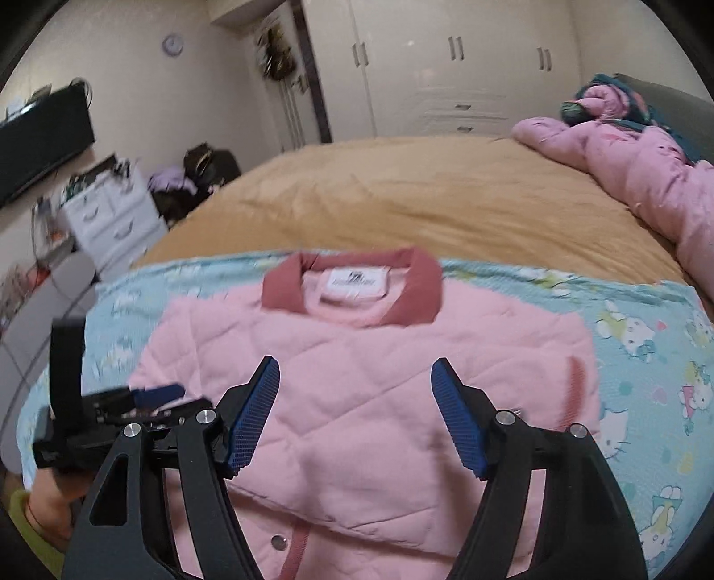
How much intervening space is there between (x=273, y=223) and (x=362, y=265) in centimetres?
33.2

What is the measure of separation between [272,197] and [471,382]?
779 mm

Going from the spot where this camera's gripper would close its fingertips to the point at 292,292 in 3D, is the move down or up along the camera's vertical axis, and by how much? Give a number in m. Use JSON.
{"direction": "up", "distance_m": 0.037}

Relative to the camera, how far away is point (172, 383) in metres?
0.223

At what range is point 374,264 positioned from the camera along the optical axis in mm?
386

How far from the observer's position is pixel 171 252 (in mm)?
624

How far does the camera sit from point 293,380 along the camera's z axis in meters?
0.200

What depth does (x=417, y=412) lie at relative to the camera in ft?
0.550

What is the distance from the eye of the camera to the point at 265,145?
2.853 m

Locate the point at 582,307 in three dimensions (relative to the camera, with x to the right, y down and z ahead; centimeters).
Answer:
(30.9, 1.9, 27.8)

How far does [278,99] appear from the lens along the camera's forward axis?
7.866 feet

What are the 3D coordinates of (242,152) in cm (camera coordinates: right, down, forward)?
(-119.0, -149.9, 246.9)

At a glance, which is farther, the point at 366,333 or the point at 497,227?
the point at 497,227

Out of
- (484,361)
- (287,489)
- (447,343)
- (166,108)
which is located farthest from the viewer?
(166,108)

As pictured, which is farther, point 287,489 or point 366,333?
point 366,333

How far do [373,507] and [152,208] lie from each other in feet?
5.762

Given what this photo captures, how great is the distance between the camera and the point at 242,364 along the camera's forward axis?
222 mm

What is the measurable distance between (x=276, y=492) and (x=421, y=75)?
2513 mm

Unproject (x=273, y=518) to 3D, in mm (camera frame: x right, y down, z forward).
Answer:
(-64, 179, 156)

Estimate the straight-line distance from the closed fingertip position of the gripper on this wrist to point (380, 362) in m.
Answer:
0.074

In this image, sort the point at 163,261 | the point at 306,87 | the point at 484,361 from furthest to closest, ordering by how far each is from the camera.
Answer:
the point at 306,87 > the point at 163,261 > the point at 484,361

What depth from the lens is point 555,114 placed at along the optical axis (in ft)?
4.902

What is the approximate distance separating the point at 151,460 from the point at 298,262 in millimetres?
333

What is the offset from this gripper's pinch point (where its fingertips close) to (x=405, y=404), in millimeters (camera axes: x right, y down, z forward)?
(33, 39, 43)

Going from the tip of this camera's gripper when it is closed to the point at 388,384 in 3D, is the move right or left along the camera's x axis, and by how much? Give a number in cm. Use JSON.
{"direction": "right", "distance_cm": 2.2}

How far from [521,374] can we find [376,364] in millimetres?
107

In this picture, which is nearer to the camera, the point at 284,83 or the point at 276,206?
the point at 276,206
